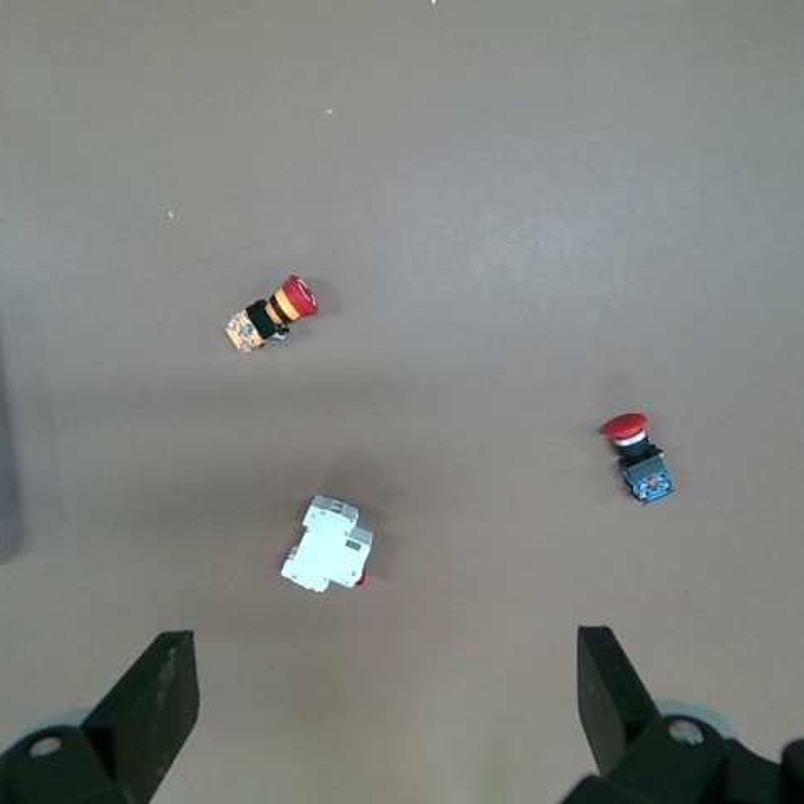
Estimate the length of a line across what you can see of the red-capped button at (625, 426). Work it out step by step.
Real span ≈ 3.7 cm
Endpoints: (608, 435), (646, 416)
Apparent span = √((646 - 608)² + (435 - 416)²) = 42 px
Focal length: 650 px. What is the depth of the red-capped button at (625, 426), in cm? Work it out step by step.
Depth = focal length · real span / apparent span = 650 · 3.7 / 42 = 57.3 cm
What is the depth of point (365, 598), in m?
0.633
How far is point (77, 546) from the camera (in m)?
0.622
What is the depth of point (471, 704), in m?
0.651
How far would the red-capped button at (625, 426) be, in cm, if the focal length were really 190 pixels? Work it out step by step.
Depth = focal length · real span / apparent span = 190 · 3.7 / 42 = 16.7 cm
